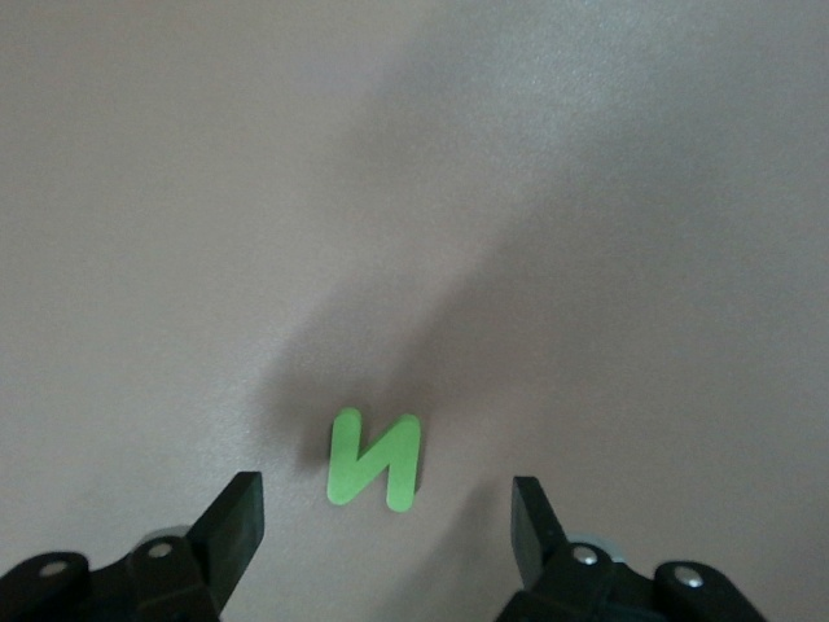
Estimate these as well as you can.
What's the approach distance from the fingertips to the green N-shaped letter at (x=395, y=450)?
0.3 in.
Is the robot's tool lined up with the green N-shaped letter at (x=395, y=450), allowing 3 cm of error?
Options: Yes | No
Yes
